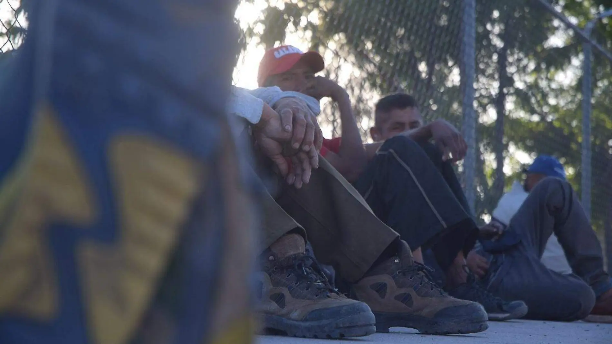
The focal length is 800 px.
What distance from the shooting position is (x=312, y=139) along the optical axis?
2.17 meters

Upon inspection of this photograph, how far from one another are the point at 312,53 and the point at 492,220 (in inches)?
50.9

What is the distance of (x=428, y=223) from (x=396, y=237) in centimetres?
46

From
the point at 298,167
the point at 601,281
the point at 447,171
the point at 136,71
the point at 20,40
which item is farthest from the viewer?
the point at 601,281

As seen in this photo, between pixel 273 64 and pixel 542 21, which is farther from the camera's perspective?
pixel 542 21

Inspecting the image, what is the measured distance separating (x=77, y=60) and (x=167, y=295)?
135 mm

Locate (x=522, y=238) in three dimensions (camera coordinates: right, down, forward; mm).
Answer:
(1039, 321, 3844)

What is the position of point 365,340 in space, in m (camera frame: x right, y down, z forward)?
(0.15, 0.44, 2.10)

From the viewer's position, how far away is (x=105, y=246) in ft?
1.40

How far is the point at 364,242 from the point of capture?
2.42 m

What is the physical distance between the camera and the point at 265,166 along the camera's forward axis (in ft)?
7.67

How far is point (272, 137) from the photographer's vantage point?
7.13 ft

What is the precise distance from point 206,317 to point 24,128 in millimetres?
144

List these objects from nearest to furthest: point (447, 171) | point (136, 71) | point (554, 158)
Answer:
1. point (136, 71)
2. point (447, 171)
3. point (554, 158)

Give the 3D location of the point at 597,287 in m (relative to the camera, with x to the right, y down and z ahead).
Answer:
(1.55, 0.61, 4.28)

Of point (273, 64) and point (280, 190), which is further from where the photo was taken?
point (273, 64)

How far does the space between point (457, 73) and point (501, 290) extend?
1548 mm

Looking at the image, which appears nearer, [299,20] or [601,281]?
[299,20]

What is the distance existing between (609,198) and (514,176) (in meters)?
2.11

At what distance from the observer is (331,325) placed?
204 centimetres

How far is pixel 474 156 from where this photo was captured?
184 inches

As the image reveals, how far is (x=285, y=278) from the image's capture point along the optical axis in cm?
217

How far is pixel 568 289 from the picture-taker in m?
3.73
